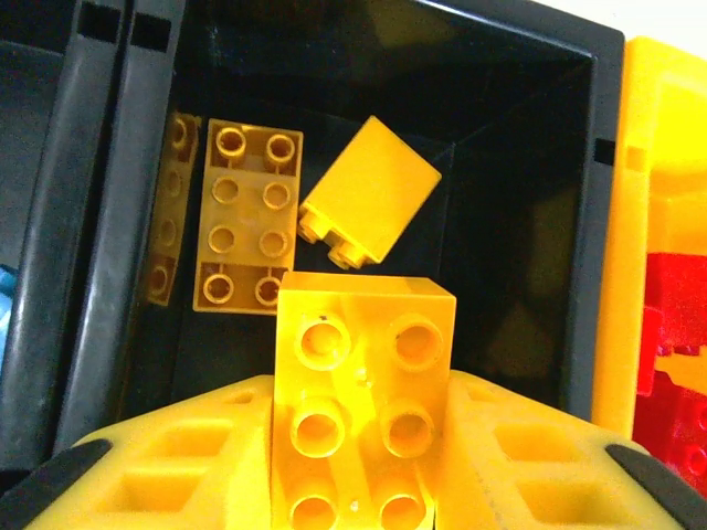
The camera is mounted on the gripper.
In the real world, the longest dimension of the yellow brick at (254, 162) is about 6.2 cm.
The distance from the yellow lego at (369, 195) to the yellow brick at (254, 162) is 4.2 cm.
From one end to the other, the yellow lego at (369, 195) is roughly 4.3 cm.
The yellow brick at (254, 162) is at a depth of 14.8 cm.
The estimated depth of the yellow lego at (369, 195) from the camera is 14.1 cm.
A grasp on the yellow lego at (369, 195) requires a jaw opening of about 3.1 cm.
